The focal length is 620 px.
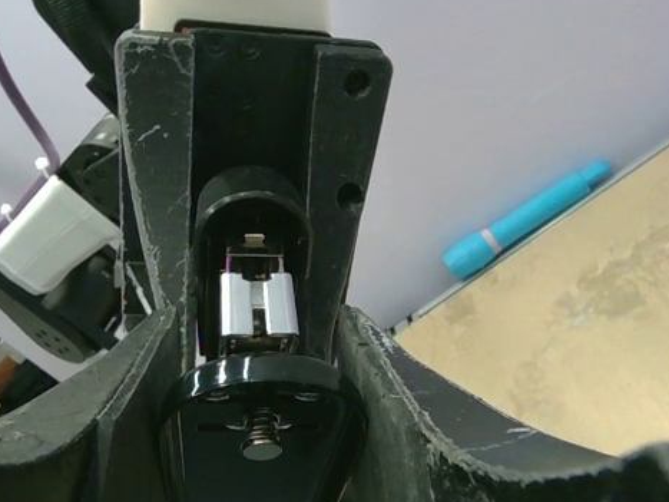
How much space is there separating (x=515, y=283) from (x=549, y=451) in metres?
0.73

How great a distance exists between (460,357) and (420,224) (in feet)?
0.64

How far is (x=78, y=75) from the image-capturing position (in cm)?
69.7

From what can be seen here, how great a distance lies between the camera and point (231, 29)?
184mm

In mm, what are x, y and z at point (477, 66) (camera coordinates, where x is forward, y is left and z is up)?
(757, -167, 219)

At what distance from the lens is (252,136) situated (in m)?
0.19

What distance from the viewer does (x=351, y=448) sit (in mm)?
114

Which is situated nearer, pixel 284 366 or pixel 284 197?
pixel 284 366

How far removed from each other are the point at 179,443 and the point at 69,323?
1.400ft

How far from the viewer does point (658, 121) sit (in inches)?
31.94

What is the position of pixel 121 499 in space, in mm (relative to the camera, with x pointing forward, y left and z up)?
(82, 29, -34)

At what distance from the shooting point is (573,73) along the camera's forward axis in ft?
2.53

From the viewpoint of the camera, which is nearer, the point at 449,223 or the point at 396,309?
the point at 449,223

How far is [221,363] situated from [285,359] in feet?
0.04

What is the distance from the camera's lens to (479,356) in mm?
727

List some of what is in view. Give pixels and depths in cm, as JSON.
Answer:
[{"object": "chrome channel", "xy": [264, 299], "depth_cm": 13.4}]

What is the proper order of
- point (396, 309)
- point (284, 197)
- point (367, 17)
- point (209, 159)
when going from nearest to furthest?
point (284, 197) < point (209, 159) < point (367, 17) < point (396, 309)

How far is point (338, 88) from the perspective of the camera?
0.18m
